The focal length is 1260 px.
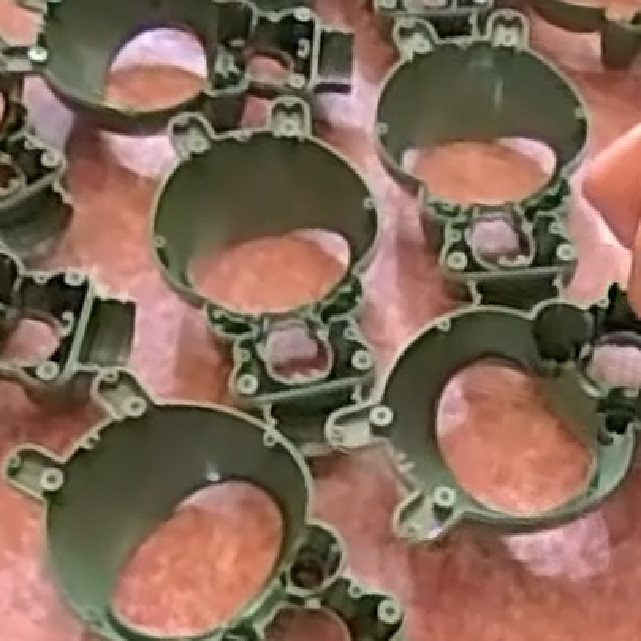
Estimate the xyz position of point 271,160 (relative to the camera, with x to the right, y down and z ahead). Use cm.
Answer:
(-1.4, -4.5, 35.0)

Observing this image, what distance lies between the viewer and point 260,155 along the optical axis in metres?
0.35

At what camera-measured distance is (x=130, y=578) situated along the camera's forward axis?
299mm

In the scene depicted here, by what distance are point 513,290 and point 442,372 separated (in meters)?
0.03

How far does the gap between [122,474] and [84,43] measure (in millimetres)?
155

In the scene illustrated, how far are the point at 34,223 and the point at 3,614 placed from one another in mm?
109

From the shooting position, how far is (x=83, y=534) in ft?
0.95

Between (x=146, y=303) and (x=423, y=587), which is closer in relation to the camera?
(x=423, y=587)

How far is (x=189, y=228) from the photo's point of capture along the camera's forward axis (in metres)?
0.35

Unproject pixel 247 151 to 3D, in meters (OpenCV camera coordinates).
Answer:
(-0.020, -0.047, 0.351)

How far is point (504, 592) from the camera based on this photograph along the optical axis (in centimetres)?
29.6

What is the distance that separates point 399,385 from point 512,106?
0.11 meters

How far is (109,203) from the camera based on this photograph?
0.37 metres

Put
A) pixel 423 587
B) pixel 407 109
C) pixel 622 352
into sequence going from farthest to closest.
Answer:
pixel 407 109
pixel 622 352
pixel 423 587

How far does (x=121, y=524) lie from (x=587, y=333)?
12.5cm

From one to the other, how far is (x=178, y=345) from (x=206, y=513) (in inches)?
2.04

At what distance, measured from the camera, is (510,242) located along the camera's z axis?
0.36 meters

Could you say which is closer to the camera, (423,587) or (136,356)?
(423,587)

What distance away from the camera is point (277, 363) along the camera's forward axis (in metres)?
0.34

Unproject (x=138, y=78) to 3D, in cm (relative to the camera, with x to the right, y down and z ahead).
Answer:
(-5.8, -7.8, 40.4)

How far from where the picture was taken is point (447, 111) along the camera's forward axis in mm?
376

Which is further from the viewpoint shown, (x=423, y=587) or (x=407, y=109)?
(x=407, y=109)

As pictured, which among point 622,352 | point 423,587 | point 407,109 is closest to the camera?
point 423,587
